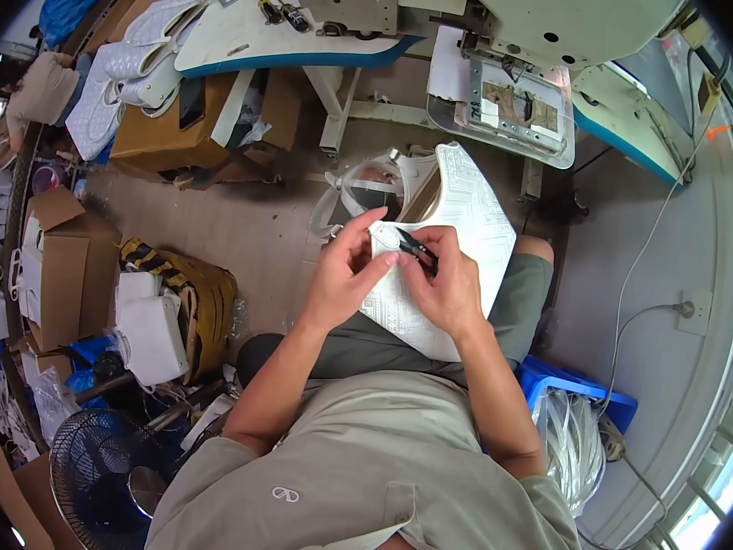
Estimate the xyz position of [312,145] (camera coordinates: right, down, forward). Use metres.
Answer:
(-0.211, -0.515, 1.032)

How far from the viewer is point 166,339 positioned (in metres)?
0.78

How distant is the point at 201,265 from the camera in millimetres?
999

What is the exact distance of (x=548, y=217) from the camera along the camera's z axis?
899 mm

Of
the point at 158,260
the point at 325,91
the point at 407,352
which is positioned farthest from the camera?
the point at 158,260

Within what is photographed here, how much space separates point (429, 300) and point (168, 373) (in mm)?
954

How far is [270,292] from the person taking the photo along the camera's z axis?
1.15 metres

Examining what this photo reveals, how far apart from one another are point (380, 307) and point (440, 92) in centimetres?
26.1

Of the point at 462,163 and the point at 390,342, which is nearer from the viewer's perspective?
the point at 462,163

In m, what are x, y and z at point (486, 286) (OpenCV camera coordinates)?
(0.207, 0.018, 0.458)

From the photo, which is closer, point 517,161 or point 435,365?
point 435,365

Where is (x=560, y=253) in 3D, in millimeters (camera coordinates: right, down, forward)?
(757, -91, 919)

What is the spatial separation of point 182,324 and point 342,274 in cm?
89.6

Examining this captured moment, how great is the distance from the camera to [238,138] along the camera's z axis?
755mm

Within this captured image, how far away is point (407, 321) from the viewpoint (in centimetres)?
37.6

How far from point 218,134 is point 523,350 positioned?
811 millimetres

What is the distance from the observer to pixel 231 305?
1.11 meters

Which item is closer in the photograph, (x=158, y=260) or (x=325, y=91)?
(x=325, y=91)

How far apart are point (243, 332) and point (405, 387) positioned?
92.7cm

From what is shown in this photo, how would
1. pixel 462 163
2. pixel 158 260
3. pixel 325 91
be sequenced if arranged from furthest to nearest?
pixel 158 260 → pixel 325 91 → pixel 462 163

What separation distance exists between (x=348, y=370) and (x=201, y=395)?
0.95m

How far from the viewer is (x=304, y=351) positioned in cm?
33.8

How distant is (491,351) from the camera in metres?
0.33
